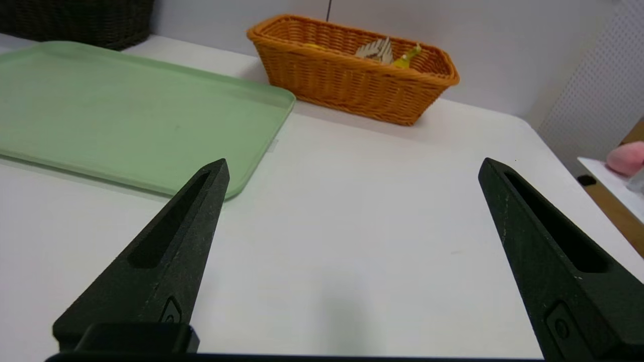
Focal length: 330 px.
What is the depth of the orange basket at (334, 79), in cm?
43.4
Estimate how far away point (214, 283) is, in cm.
21.7
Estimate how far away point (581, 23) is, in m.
0.52
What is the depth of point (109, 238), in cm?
23.3
